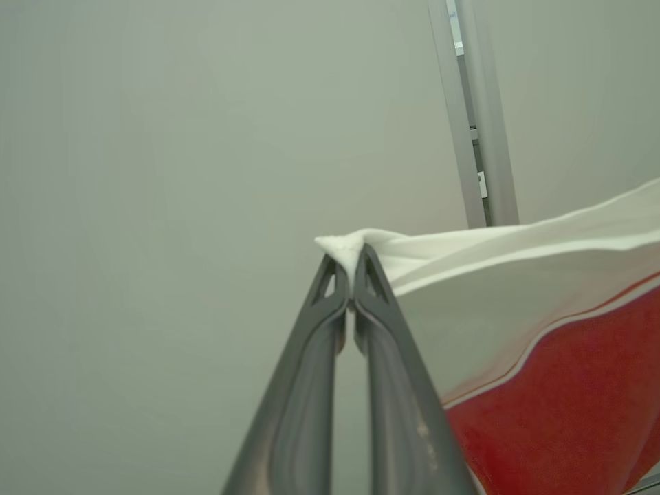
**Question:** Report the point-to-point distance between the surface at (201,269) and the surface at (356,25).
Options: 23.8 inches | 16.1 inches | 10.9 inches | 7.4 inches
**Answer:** 16.1 inches

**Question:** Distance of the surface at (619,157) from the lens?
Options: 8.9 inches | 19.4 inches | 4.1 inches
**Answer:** 19.4 inches

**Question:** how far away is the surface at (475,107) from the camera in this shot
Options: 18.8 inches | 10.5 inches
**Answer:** 18.8 inches

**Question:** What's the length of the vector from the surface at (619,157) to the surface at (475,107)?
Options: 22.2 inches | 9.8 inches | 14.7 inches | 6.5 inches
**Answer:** 9.8 inches

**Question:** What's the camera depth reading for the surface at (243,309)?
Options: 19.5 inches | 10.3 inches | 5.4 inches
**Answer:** 19.5 inches

